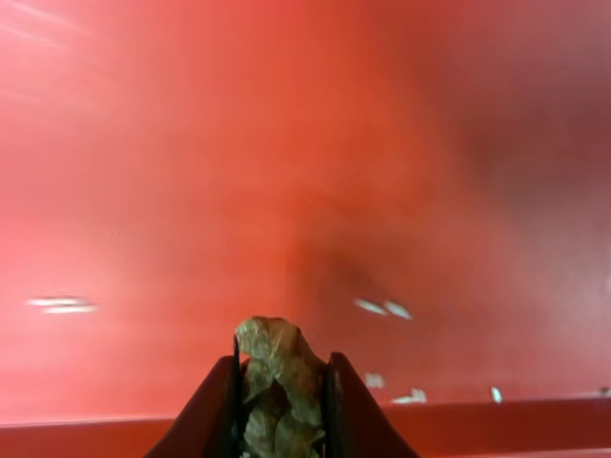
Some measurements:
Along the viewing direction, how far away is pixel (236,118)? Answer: 12 centimeters
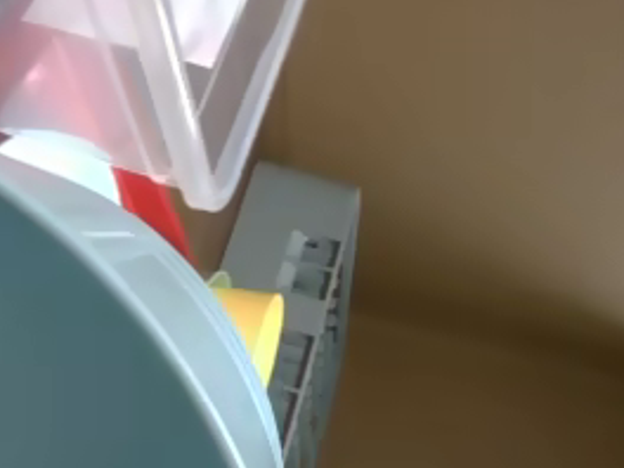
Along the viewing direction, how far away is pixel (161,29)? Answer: 14 centimeters
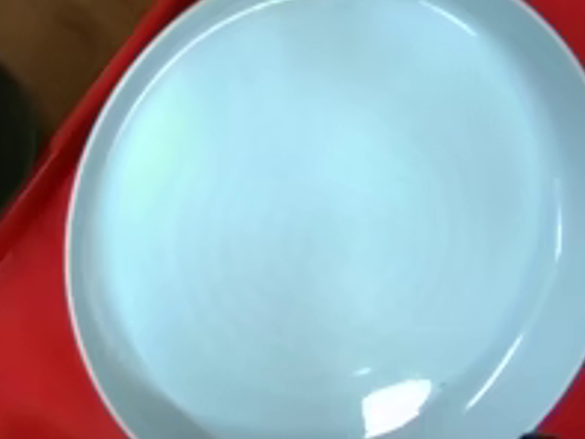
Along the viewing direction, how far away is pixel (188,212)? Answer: 32 centimeters
